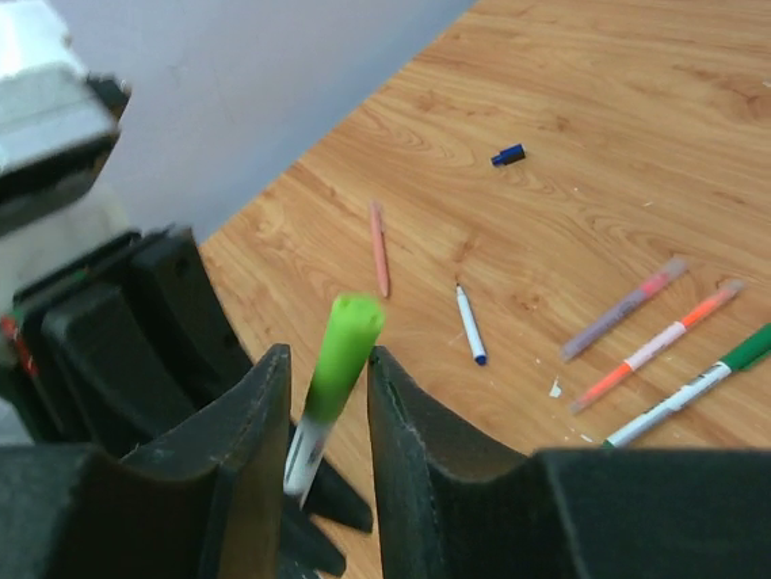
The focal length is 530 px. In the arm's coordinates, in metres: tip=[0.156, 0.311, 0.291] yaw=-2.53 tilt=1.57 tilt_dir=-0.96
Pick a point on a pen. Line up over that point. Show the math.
Pen: pixel (664, 338)
Spot straight below the gripper: (499, 569)
Error right in the image ≈ 0.147 m
Error up in the image ≈ 0.133 m
Image right, in the arm's axes = (cos(yaw), sin(yaw)) = (cos(-2.53), sin(-2.53)) = (-0.819, -0.574)
Image up, in the arm's axes = (-sin(yaw), cos(yaw)) = (0.574, -0.819)
Move = error right × image right + error up × image up = 0.147 × (-0.819, -0.574) + 0.133 × (0.574, -0.819) = (-0.044, -0.193) m
New position = tip + move = (0.156, 0.311) + (-0.044, -0.193) = (0.112, 0.118) m
Distance to move = √((-0.044)² + (-0.193)²) = 0.198 m
Lined up already (within 0.02 m)? 0.198 ≥ 0.02, so no
